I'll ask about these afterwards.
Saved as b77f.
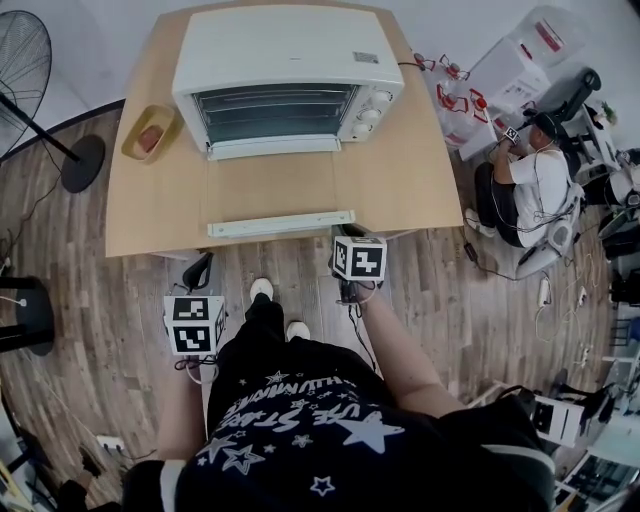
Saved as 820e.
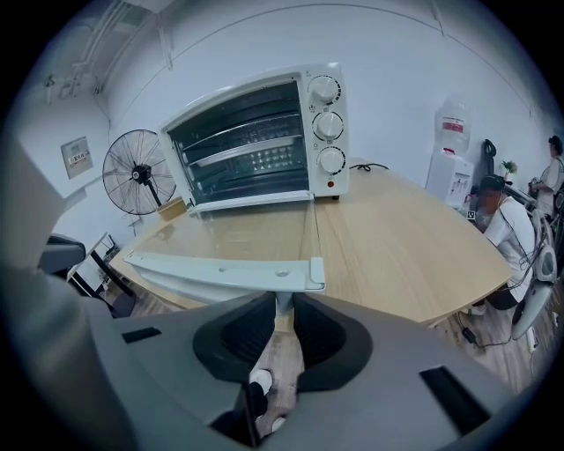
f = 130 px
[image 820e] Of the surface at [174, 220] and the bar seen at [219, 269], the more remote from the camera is the surface at [174, 220].
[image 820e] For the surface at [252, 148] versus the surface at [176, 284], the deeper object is the surface at [252, 148].
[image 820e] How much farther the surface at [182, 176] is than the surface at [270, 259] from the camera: 11.0 cm.
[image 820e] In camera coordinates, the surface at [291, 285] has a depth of 9.9 cm.
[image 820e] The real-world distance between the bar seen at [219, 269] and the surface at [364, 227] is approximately 22.0 cm.
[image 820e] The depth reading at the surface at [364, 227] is 20.6 cm.
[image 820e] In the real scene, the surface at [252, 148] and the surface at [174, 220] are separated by 35.8 cm, point to point.
